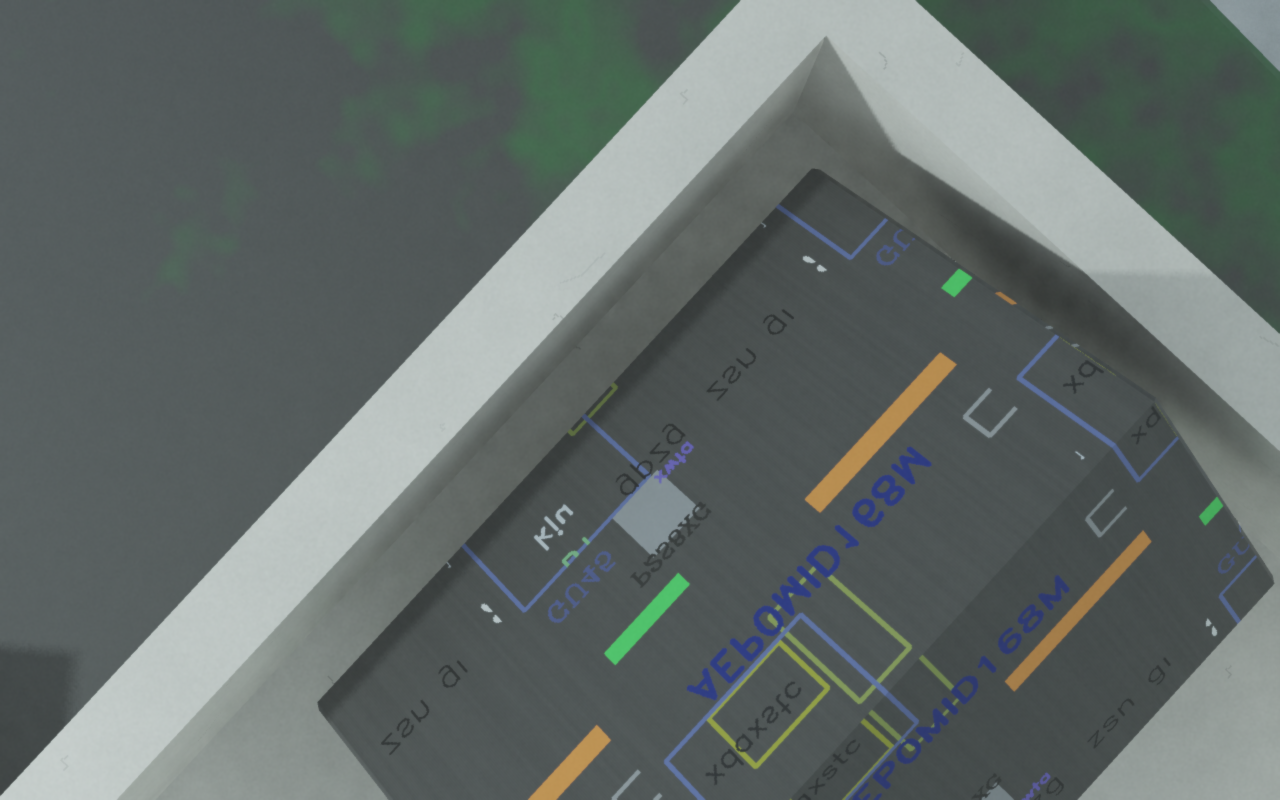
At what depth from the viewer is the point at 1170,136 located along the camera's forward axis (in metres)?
0.419

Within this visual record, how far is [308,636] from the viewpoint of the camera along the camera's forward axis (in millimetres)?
412

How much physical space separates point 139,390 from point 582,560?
111mm

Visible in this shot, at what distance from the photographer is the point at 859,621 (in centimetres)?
32.0

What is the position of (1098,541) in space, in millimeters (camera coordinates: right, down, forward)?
(68, 21, 324)

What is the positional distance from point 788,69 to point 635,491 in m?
0.071

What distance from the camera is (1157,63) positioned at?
1.377 feet

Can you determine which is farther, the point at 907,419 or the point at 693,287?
the point at 693,287

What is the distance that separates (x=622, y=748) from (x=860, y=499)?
0.170 ft

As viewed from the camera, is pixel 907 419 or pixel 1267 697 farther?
pixel 1267 697

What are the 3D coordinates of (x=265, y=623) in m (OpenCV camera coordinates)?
(-0.058, 0.035, 0.341)

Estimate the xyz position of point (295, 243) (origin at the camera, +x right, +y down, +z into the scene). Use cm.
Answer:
(-6.6, -3.0, 41.8)

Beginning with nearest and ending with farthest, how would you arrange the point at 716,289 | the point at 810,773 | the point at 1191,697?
1. the point at 810,773
2. the point at 716,289
3. the point at 1191,697

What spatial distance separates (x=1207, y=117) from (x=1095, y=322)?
2.92 inches

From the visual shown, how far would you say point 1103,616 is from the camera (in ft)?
1.098

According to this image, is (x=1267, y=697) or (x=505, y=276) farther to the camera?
(x=1267, y=697)

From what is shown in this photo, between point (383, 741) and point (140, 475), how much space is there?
0.092m

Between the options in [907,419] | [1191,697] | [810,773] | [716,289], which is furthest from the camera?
[1191,697]

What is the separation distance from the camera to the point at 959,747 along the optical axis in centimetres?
33.0

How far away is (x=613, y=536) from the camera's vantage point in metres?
0.351

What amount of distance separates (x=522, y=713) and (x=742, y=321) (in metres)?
0.073

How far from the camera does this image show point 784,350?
0.353m

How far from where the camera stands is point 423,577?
1.355 feet
